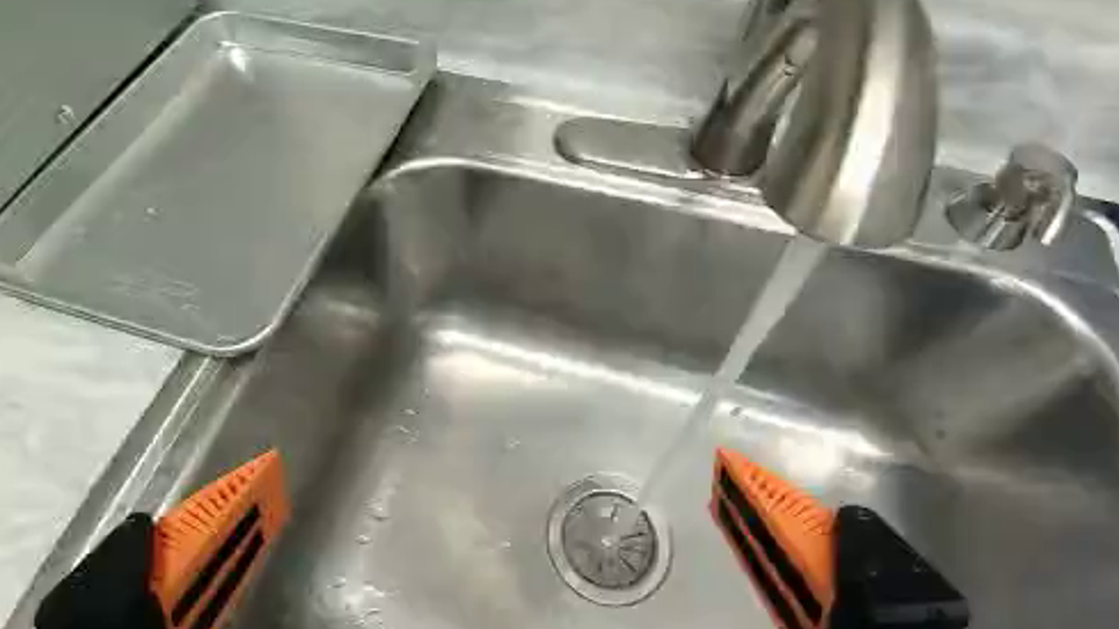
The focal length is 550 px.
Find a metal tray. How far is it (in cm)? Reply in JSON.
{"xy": [181, 223], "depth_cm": 40.8}
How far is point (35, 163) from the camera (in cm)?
39.1
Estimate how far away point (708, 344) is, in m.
0.51
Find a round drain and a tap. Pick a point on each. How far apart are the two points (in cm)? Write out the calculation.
Round drain: pixel (607, 543), depth ≈ 49.6 cm
Tap: pixel (836, 51), depth ≈ 18.4 cm
Gap in the image plane ≈ 28.5 cm
Depth gap = 49.6 − 18.4 = 31.2 cm
Distance = √(gap in the image plane² + depth gap²) = √(28.5² + 31.2²) = 42.3 cm
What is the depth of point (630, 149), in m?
0.43
